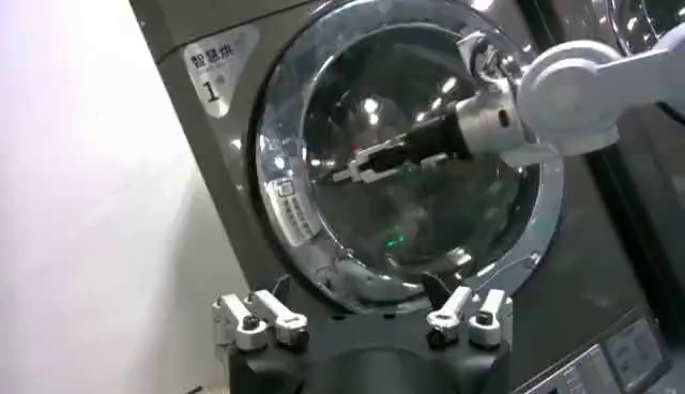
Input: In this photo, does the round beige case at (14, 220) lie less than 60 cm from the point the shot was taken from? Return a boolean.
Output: I don't see a round beige case.
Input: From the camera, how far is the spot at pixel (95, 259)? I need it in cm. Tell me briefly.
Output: Maybe 122.1 cm.
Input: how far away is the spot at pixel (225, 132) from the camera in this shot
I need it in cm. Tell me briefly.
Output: It's roughly 54.5 cm from the lens.
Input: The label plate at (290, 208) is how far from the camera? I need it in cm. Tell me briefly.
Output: Depth: 51.0 cm.
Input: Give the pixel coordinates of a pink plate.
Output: No pink plate in view, so I can't say.
